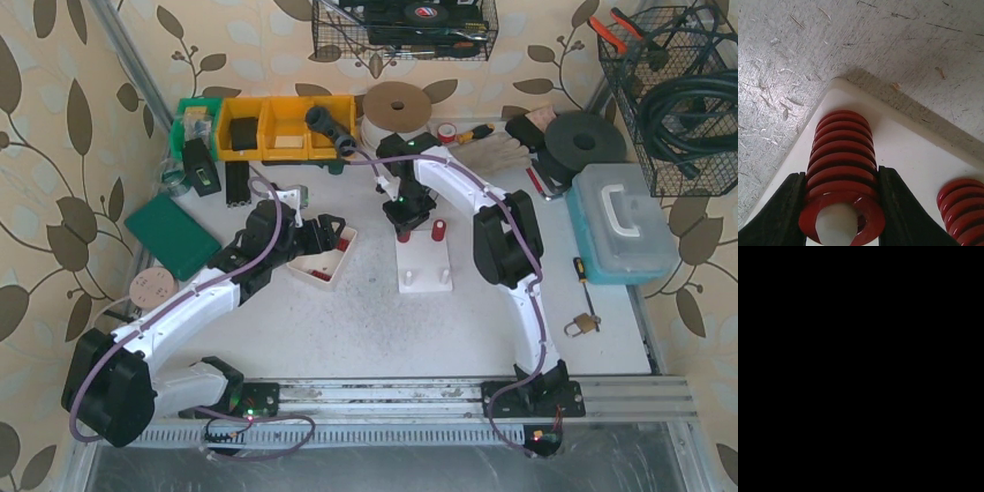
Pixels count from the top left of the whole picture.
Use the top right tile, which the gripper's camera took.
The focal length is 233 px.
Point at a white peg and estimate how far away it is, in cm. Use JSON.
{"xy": [840, 224], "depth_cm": 7.2}
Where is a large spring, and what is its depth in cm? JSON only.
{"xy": [840, 139], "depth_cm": 10.1}
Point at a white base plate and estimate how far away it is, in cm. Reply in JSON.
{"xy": [915, 150], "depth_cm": 13.2}
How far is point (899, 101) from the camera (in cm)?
12.9
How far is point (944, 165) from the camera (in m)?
0.136
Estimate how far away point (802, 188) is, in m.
0.082
